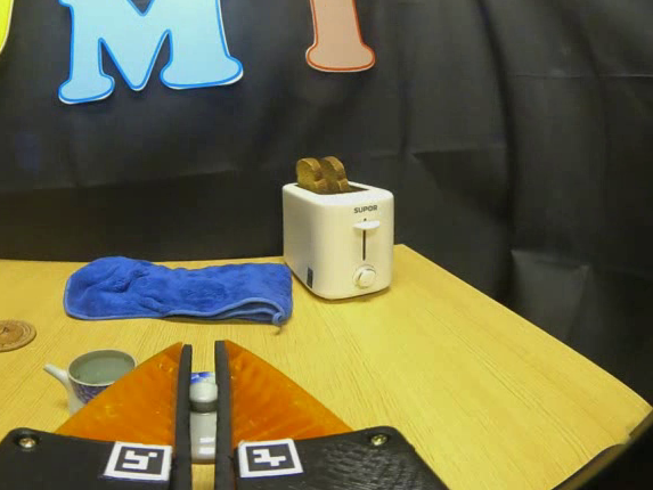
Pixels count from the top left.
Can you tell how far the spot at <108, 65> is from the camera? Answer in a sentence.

The distance between the lens and the spot at <108, 65> is 19.4 in.

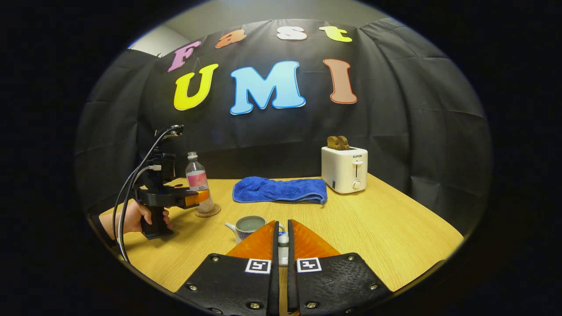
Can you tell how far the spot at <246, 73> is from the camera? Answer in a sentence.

The distance between the lens and the spot at <246, 73> is 22.3 in.

